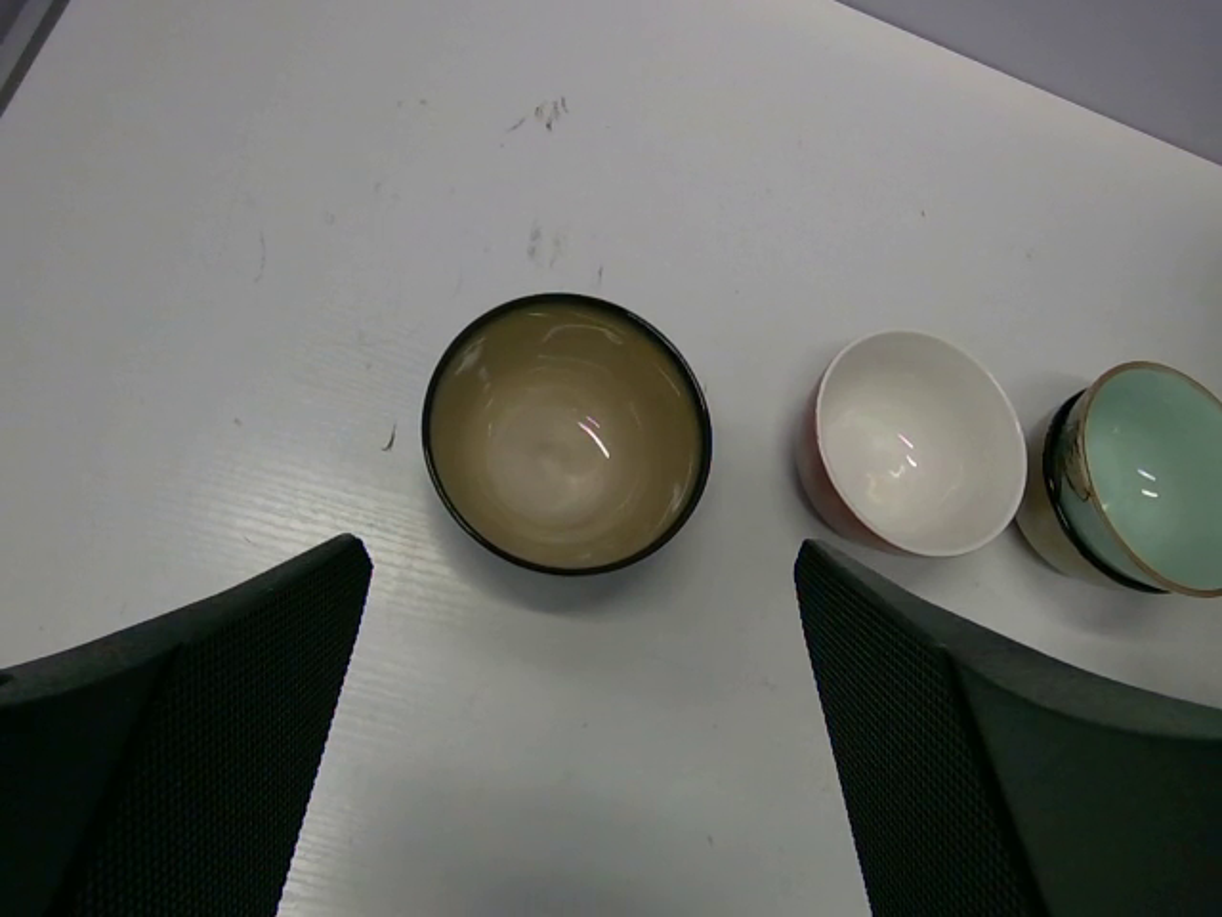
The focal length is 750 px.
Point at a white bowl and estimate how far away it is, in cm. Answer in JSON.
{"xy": [919, 434], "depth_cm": 40.8}
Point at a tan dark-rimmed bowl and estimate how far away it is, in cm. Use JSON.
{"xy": [566, 428], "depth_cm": 36.4}
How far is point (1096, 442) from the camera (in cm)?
41.5
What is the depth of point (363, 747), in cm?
32.2
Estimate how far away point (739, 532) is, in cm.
39.1
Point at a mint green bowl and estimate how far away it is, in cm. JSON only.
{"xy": [1138, 447], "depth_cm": 41.1}
